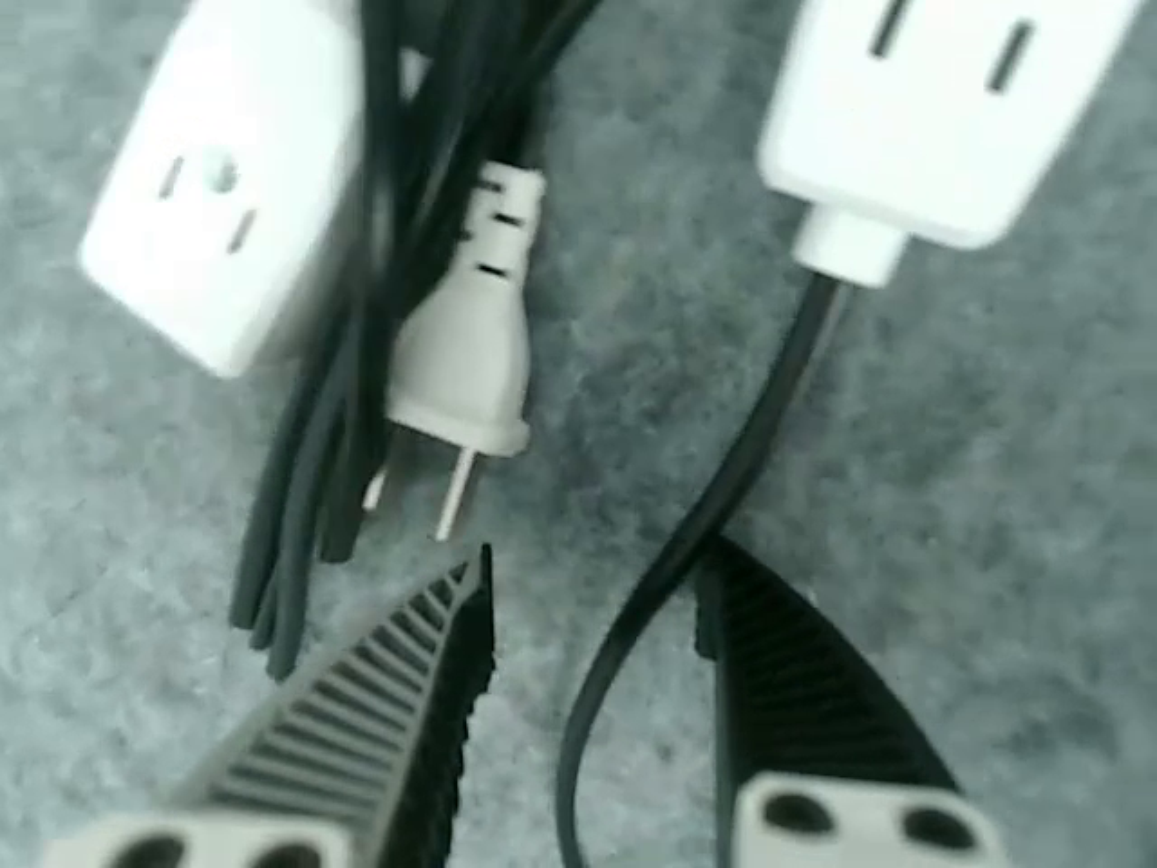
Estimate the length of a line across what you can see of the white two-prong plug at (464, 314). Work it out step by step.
True span: about 5.2 cm
Endpoints: (451, 527), (472, 188)
Span in pixels = sqrt((472 - 451)^2 + (527 - 188)^2) = 340 px
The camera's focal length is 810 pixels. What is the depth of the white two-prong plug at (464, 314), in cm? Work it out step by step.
Distance from the camera = focal length * true span / span in pixels = 810 * 5.2 / 340 = 12.4 cm
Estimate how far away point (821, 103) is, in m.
0.09
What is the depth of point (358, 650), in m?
0.10
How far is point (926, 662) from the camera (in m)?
0.12
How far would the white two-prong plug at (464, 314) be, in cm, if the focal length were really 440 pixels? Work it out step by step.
Distance from the camera = focal length * true span / span in pixels = 440 * 5.2 / 340 = 6.7 cm
